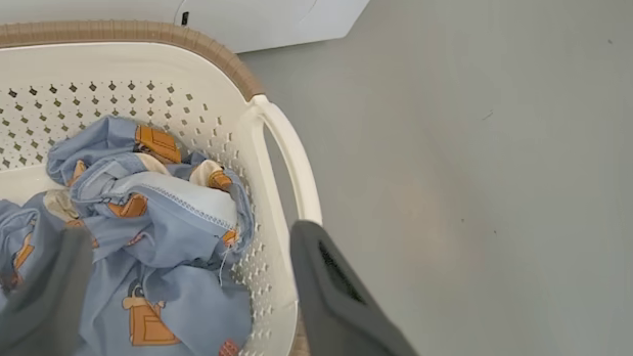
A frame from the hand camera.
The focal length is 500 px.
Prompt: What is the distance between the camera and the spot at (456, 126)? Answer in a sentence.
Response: The spot at (456, 126) lies at roughly 474 mm from the camera.

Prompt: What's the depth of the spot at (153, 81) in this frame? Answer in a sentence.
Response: By my estimate, the spot at (153, 81) is 295 mm from the camera.

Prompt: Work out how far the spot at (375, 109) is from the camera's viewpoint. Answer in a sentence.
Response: The depth of the spot at (375, 109) is 453 mm.

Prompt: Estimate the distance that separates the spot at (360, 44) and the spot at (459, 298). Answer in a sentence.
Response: The straight-line distance between the spot at (360, 44) and the spot at (459, 298) is 229 mm.

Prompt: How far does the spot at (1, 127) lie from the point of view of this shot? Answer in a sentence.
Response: Seen from the camera, the spot at (1, 127) lies at a depth of 292 mm.

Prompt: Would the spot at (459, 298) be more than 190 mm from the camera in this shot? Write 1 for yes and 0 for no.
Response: 1

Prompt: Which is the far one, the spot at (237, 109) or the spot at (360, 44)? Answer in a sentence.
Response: Depth comparison of the spot at (237, 109) and the spot at (360, 44): the farther is the spot at (360, 44).

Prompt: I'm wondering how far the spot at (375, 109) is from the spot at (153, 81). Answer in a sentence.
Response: A string stretched from the spot at (153, 81) to the spot at (375, 109) would measure 216 mm.

